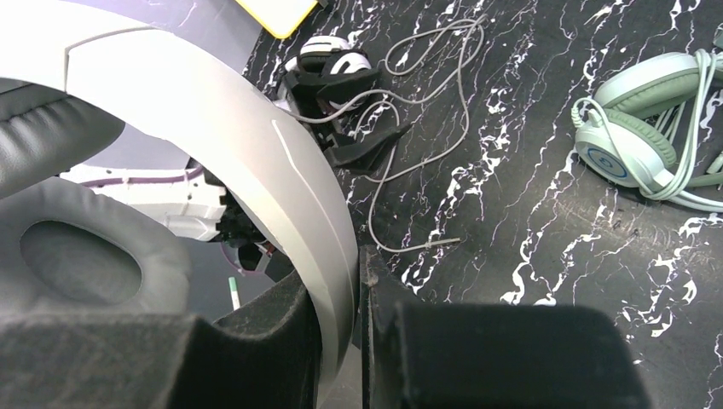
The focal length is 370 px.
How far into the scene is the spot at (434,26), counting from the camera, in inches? It's about 24.8 inches away.
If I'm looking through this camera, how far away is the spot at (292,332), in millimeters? Somewhere near 69 millimeters.
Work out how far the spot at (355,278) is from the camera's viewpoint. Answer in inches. It's 4.6 inches away.
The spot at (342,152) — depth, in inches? Approximately 16.6 inches.
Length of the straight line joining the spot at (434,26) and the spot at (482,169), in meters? Looks like 0.269 meters.
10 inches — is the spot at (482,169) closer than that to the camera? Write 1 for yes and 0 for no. 0
